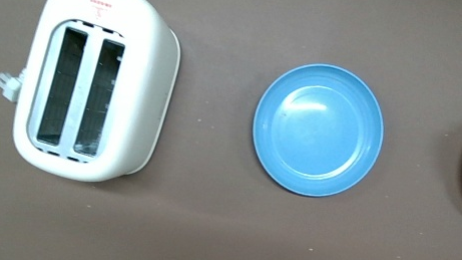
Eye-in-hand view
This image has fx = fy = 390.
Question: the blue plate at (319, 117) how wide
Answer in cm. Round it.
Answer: 20cm.

